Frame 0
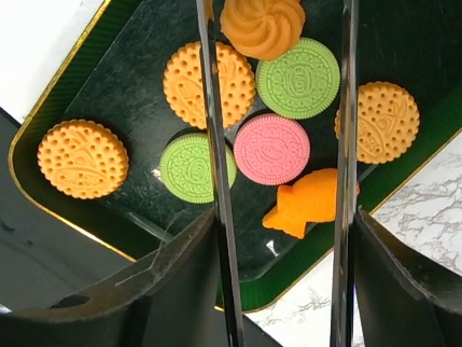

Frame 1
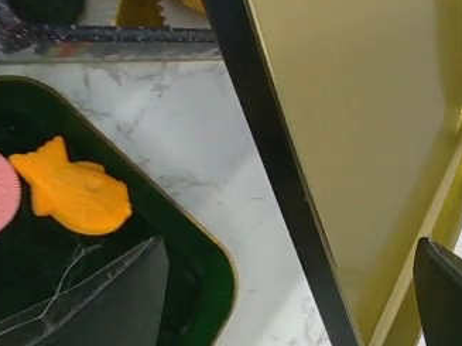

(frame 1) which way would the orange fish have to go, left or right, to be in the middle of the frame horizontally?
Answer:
right
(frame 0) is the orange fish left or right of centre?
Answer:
right
